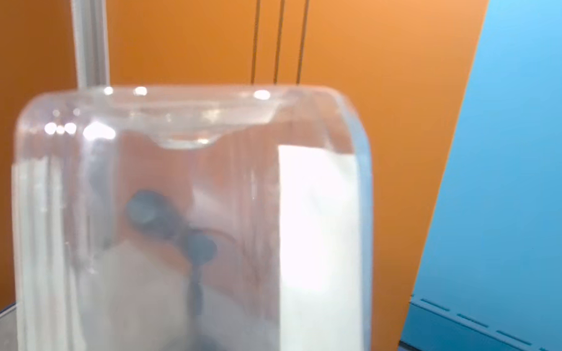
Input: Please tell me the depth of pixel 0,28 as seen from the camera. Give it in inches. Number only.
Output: 23.3
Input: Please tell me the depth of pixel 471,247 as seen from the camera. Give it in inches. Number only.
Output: 22.4
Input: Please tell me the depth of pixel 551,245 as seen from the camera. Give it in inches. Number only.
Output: 20.9
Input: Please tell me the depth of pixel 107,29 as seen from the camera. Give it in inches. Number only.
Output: 28.7
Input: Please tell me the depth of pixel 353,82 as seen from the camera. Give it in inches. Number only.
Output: 22.4
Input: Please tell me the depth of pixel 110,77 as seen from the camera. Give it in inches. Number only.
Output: 30.1
